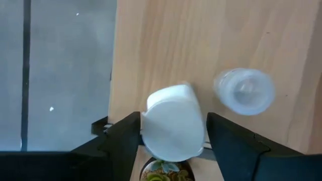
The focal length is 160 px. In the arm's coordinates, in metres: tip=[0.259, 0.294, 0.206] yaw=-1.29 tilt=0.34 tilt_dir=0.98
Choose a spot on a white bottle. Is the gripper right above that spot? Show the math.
White bottle: at (173, 127)
Going straight down, the gripper lands at: (177, 120)
Error right in the image ≈ 0.000 m
Error up in the image ≈ 0.000 m
Image right, in the arm's axes = (cos(yaw), sin(yaw)) = (cos(-1.29), sin(-1.29)) = (0.277, -0.961)
Image up, in the arm's axes = (-sin(yaw), cos(yaw)) = (0.961, 0.277)
Move = error right · image right + error up · image up = 0.000 · (0.277, -0.961) + 0.000 · (0.961, 0.277) = (0.000, 0.000) m
Target = tip + move = (0.259, 0.294) + (0.000, 0.000) = (0.259, 0.294) m
Length of the move = √(0.000² + 0.000²) = 0.000 m
Lined up (within 0.02 m)? 0.000 < 0.02, so yes
